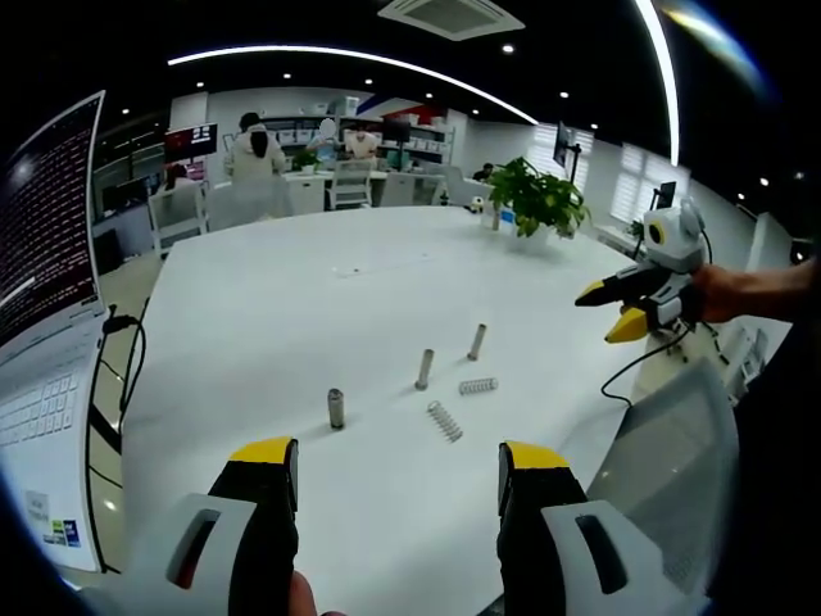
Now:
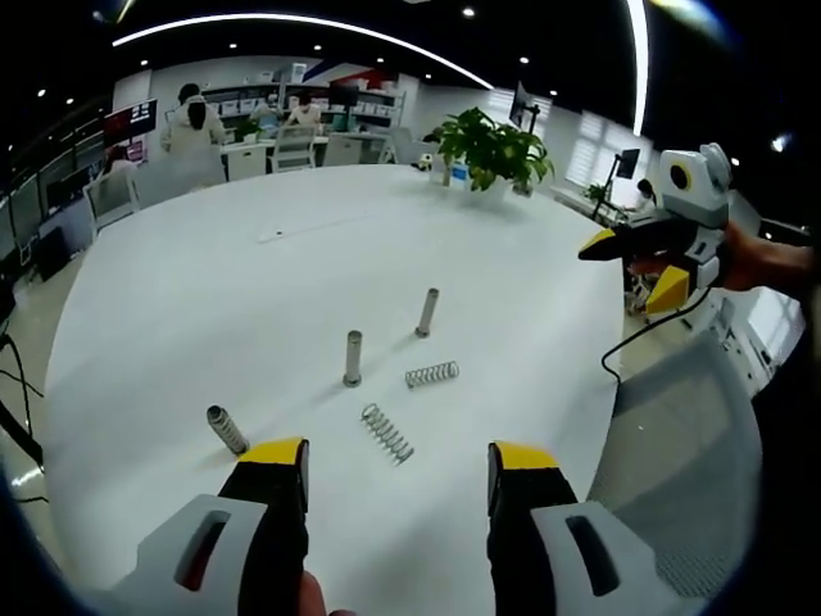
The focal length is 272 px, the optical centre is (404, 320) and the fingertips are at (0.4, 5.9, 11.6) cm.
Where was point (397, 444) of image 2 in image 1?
[451, 429]
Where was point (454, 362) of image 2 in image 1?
[495, 378]
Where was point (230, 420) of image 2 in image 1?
[341, 400]
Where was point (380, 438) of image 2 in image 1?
[439, 424]
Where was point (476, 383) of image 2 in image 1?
[510, 394]
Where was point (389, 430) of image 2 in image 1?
[446, 419]
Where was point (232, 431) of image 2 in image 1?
[339, 410]
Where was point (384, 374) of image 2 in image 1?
[444, 383]
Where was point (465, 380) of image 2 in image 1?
[501, 392]
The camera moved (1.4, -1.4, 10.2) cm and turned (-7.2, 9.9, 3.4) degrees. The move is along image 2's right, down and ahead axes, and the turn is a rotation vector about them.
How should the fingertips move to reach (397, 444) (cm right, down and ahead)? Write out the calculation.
In image 1: (451, 429)
Lens distortion: small
With the camera's turn undone = (451, 429) rotated by (7.2, -9.9, -3.4) degrees = (408, 388)
Shift in y = 388 - 444 = -56 px
Pixels from centre = 388 - 320 = 68 px
Depth = (focal length * move down - pixels from centre * move ahead) / shift = (272 * (-1.4) - 68 * 10.2) / (-56) = (-380.8 - 693.6) / (-56) = -1074.4 / (-56) = 19.2 cm
Right of the camera ≈ -0.5 cm
Down from the camera ≈ 9.5 cm
Offset = (right, down, depth) - fingertips = (-0.5, 9.5, 19.2) - (0.4, 5.9, 11.6) = (-0.9, 3.6, 7.6) cm
Between the fingers? no
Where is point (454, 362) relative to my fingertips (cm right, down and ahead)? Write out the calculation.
In image 1: (495, 378)
Lens distortion: too large to triangulate
Depth ≈ 27.1 cm
Right of the camera ≈ 5.2 cm
Down from the camera ≈ 4.3 cm
Offset = (right, down, depth) - fingertips = (5.2, 4.3, 27.1) - (0.4, 5.9, 11.6) = (4.8, -1.6, 15.5) cm
Between the fingers? no
